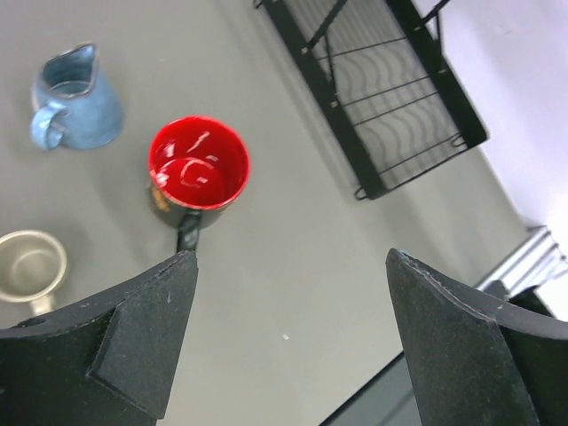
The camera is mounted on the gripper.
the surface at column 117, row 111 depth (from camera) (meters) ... 0.423
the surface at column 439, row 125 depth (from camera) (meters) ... 0.675
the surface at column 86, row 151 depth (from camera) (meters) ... 0.422
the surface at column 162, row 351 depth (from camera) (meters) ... 0.111
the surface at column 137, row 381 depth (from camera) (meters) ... 0.093
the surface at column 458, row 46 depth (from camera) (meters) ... 0.719
